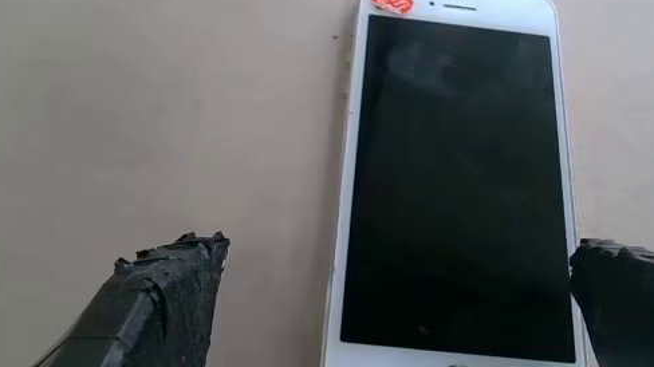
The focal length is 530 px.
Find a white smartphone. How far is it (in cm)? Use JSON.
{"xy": [457, 202], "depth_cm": 11.9}
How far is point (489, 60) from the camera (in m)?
0.14
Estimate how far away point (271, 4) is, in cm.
14.3
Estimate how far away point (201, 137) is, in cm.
12.5
